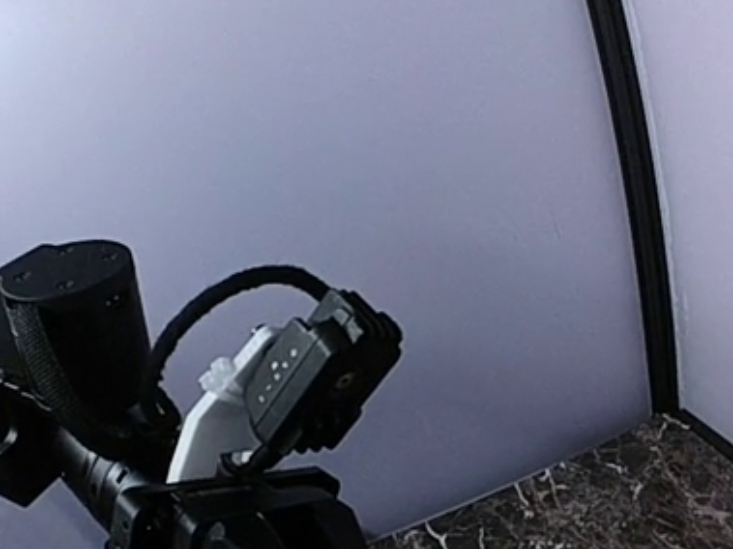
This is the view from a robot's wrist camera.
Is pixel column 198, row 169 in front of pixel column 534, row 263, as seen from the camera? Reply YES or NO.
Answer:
YES
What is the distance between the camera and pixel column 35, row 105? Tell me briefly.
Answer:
It's 58.2 cm away.
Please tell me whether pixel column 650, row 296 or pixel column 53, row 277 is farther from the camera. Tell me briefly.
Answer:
The farther one is pixel column 650, row 296.
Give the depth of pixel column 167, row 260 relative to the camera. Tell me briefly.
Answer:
About 65.4 cm.
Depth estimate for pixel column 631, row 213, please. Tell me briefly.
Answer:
It's about 75.8 cm away.
